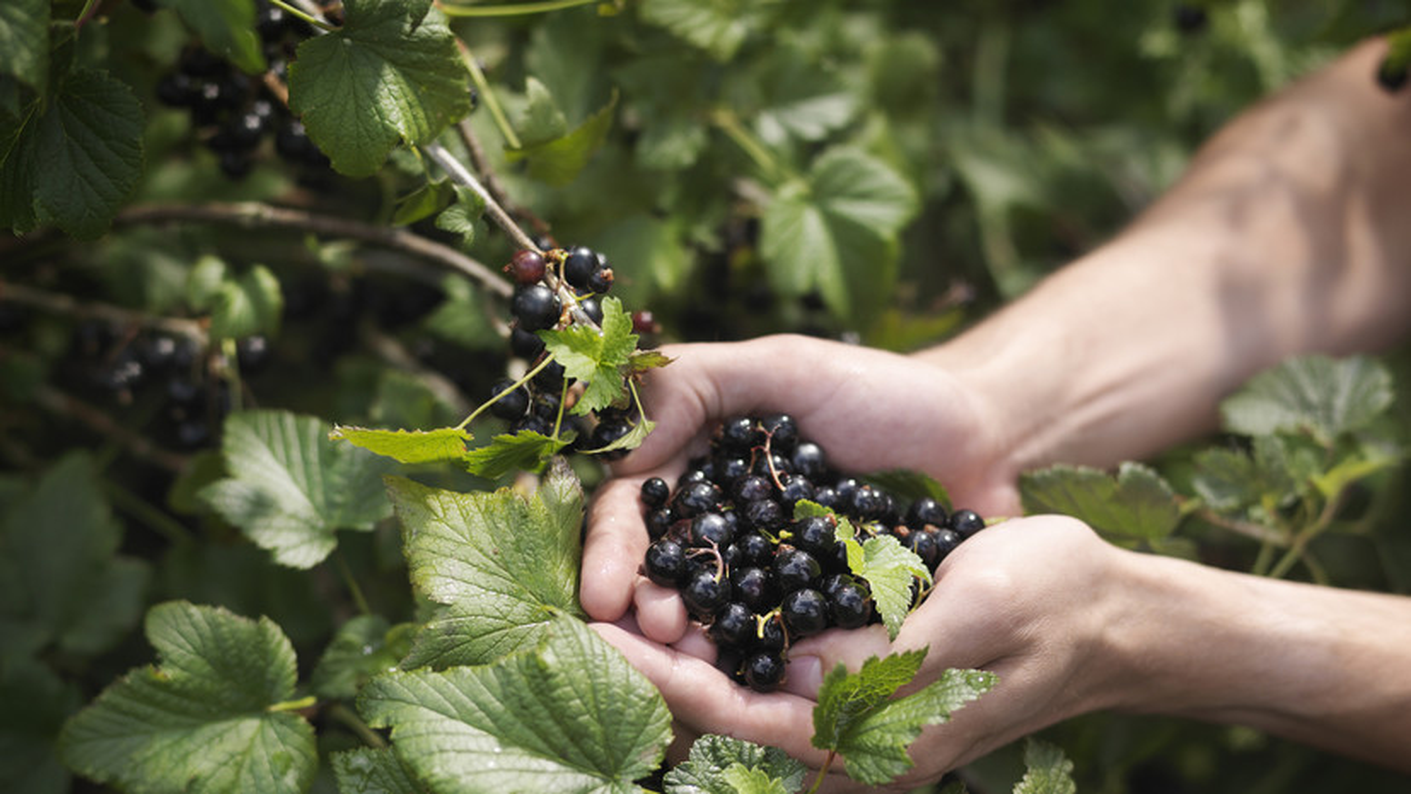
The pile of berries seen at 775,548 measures 8.9 centimeters across.
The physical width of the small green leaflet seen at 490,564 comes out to 7.0 centimeters.
